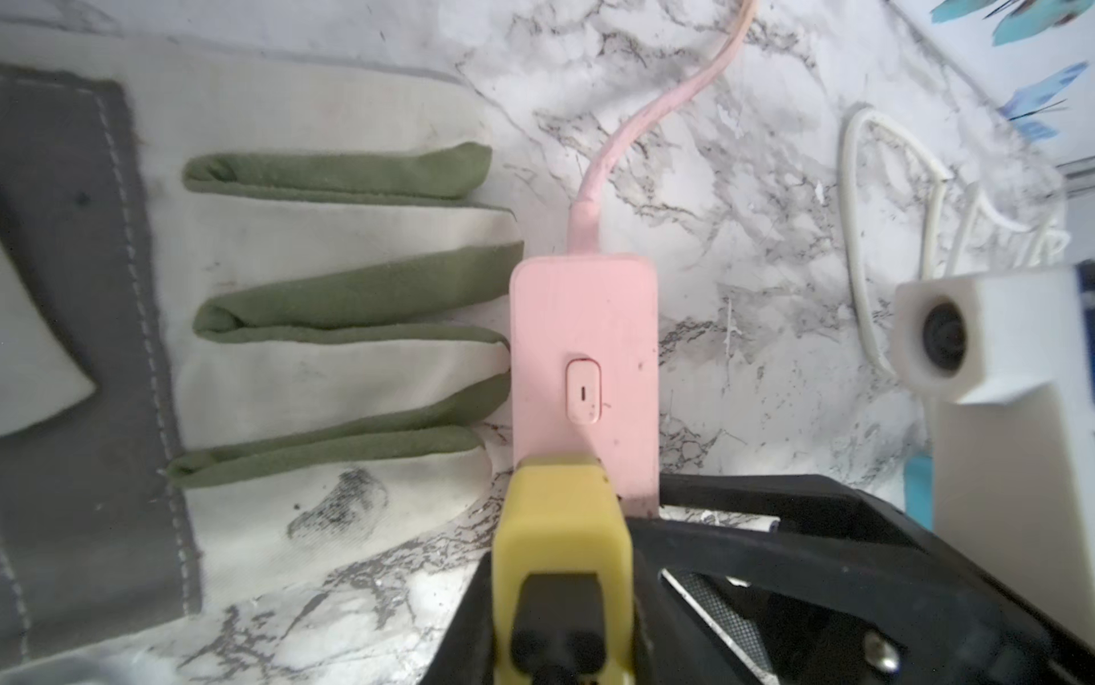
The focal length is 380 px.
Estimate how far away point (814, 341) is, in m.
0.238
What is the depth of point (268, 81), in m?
0.108
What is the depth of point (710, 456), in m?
0.199
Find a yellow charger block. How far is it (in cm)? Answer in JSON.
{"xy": [560, 526], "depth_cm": 6.7}
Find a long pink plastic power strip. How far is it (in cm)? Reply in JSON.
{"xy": [652, 115], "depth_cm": 15.8}
